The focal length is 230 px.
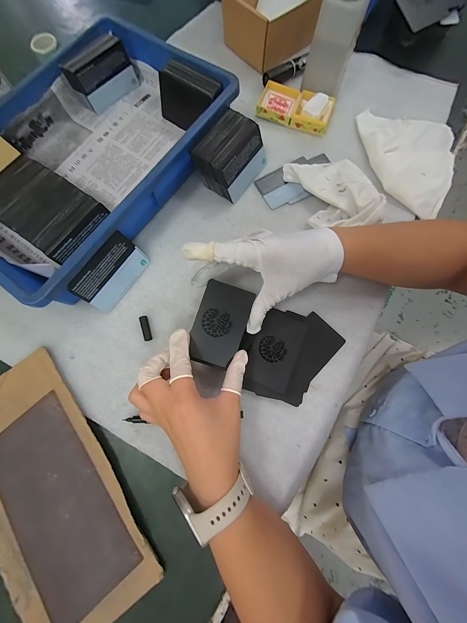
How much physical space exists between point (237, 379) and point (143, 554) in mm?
200

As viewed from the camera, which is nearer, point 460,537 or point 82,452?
point 460,537

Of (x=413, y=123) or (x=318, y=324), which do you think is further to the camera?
(x=413, y=123)

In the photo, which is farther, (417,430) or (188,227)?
(188,227)

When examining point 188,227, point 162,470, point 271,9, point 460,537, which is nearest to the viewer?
point 460,537

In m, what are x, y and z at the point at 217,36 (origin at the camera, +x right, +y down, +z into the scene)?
(-0.027, -0.466, 0.393)

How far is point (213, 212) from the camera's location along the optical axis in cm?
32.5

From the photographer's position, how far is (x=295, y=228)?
0.319 m

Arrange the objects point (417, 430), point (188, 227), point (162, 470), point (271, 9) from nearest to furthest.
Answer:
point (417, 430) < point (162, 470) < point (188, 227) < point (271, 9)

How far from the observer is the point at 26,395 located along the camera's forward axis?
26.8cm

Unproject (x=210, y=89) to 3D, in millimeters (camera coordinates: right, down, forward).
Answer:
(-29, -288, 301)

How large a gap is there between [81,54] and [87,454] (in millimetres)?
511

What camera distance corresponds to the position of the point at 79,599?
0.736 ft

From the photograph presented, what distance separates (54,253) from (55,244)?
0.012 meters

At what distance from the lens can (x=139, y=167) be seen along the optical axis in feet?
1.108

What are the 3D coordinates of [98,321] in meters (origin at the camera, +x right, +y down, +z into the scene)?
(-0.171, 0.012, 0.294)

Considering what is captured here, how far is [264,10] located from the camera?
1.252ft

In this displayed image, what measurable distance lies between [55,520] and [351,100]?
666 millimetres

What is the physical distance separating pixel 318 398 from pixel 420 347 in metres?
1.061

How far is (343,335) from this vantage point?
28.5 cm

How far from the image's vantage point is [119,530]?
0.236 m

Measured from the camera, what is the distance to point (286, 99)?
1.179 feet

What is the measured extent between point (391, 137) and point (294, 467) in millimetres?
460
